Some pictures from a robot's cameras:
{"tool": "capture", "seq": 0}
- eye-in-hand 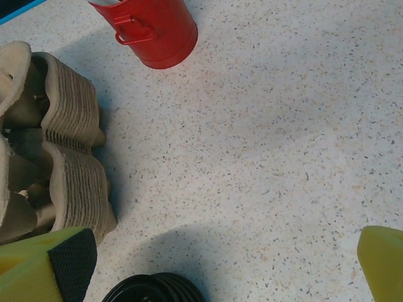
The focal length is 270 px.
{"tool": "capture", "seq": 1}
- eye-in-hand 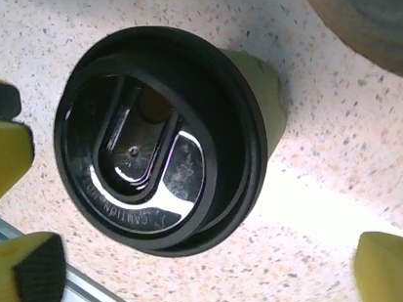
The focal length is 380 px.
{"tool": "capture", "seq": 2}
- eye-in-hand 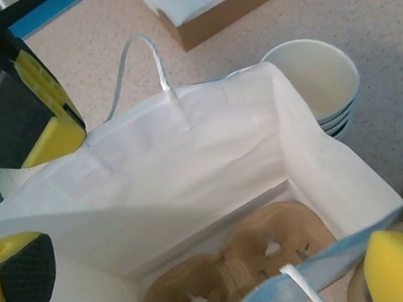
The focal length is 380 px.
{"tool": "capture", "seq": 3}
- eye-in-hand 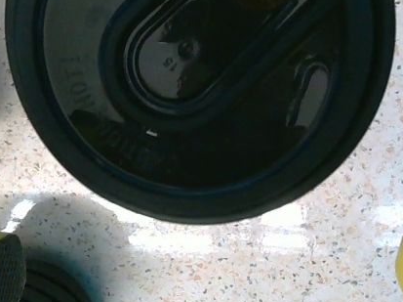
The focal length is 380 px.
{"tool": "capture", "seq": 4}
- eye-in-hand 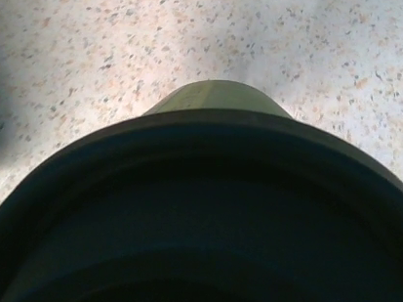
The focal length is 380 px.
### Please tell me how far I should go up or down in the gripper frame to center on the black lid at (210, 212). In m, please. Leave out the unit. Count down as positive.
-0.037

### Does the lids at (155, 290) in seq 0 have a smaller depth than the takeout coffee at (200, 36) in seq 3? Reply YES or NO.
NO

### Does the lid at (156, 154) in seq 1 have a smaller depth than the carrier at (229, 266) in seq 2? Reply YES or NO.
YES

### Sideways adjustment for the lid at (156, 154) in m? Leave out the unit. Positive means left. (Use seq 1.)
0.017

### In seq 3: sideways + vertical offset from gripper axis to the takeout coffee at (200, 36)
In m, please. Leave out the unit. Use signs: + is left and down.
0.002, -0.051

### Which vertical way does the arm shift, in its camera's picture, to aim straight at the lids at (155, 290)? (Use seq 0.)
down

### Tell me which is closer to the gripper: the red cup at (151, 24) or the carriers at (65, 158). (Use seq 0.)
carriers

